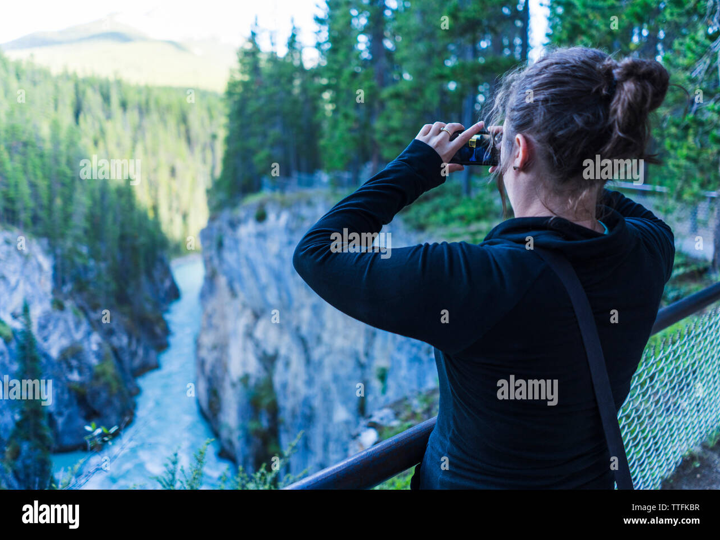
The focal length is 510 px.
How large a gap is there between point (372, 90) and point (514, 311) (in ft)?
65.8

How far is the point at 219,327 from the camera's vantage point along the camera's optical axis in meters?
30.8

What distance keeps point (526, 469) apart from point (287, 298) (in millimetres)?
23232

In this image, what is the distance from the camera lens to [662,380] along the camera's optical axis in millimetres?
3141

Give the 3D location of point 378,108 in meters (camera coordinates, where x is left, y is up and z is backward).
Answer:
(-0.74, 6.60, -20.81)

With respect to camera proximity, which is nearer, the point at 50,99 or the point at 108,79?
the point at 50,99

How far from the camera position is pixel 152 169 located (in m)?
56.7

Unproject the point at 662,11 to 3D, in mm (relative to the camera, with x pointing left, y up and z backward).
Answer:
(-4888, 4171, -8227)

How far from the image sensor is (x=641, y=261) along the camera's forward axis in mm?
1127

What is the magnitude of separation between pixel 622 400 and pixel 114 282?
4117 centimetres

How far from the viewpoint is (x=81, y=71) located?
147 ft

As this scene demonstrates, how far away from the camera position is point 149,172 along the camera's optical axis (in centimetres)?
5595

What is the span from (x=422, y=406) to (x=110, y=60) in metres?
55.1

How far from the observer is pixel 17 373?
17.9 m

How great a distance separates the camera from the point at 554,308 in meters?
0.97

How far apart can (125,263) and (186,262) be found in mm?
23160

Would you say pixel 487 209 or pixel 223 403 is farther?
pixel 223 403

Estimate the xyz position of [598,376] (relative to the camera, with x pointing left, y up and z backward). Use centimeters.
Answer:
(-49, -22, -104)

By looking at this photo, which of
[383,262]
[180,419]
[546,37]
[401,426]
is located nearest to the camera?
[383,262]

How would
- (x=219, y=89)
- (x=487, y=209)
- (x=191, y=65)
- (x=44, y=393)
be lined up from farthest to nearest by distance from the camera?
(x=191, y=65), (x=219, y=89), (x=44, y=393), (x=487, y=209)

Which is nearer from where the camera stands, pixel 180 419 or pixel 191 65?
pixel 180 419

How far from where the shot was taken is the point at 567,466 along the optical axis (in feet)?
3.65

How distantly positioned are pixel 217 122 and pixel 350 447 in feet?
191
